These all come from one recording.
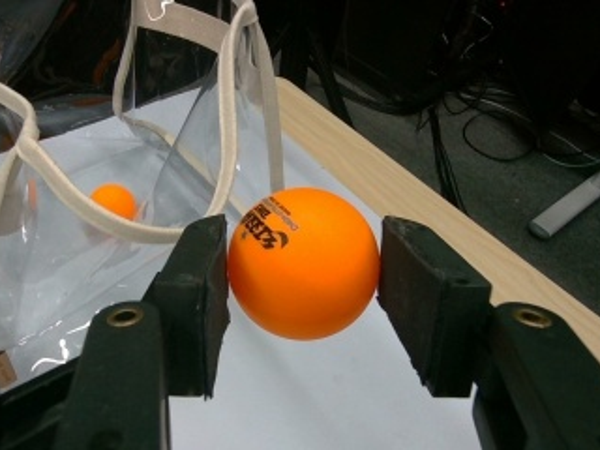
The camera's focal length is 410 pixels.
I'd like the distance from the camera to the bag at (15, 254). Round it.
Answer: 33 cm
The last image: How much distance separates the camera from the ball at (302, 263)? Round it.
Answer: 9 cm
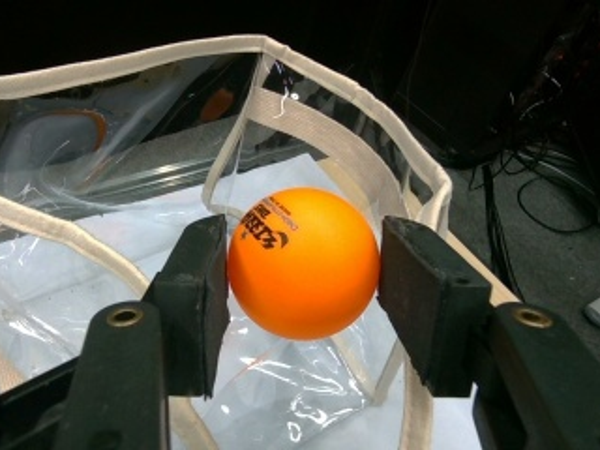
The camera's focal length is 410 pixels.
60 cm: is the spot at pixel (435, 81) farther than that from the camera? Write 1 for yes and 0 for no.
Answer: 1
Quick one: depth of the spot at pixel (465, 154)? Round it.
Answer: 155 cm
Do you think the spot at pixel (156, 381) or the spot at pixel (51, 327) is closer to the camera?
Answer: the spot at pixel (156, 381)
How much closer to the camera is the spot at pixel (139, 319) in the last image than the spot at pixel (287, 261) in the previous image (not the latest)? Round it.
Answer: 2 cm
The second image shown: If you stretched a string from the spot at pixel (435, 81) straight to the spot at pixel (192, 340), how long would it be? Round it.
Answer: 159 cm
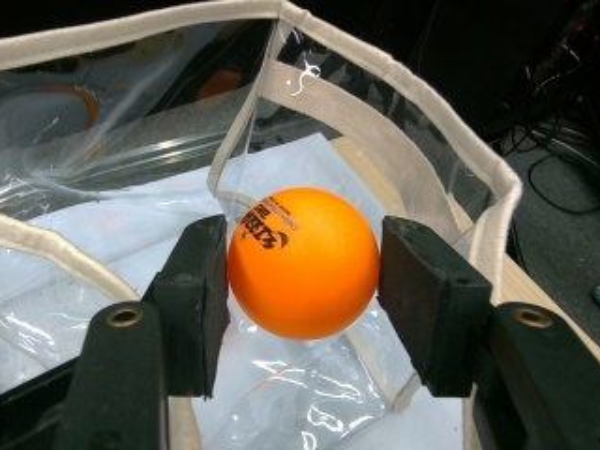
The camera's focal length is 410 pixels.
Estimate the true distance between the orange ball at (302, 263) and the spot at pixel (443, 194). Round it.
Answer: 13 cm
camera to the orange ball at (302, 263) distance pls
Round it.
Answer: 8 cm
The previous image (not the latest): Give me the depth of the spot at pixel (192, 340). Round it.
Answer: 7 cm
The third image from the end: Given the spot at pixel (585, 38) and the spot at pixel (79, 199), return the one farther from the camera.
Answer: the spot at pixel (585, 38)
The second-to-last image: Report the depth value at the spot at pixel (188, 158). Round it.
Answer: 31 cm
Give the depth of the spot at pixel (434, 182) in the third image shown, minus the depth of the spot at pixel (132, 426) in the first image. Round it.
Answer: 16 cm
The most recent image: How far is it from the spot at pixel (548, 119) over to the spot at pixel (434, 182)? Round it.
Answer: 181 cm
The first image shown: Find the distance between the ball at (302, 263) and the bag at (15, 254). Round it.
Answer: 34 cm
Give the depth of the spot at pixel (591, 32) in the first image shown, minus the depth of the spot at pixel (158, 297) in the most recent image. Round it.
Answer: 117 cm
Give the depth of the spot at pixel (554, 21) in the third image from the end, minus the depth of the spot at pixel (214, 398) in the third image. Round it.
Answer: 113 cm
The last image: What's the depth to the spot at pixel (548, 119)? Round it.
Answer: 170 cm
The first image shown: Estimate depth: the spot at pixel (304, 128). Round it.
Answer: 52 cm
